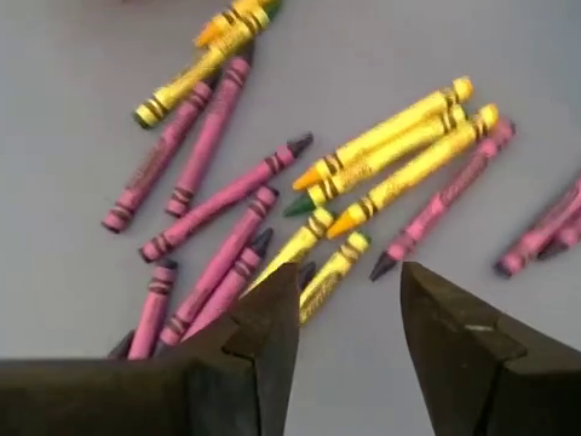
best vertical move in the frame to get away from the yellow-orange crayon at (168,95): down
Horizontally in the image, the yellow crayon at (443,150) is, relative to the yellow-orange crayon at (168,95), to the right.
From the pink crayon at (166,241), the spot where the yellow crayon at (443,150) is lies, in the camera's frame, 120 millimeters to the right, 39 millimeters up and 0 millimeters back.
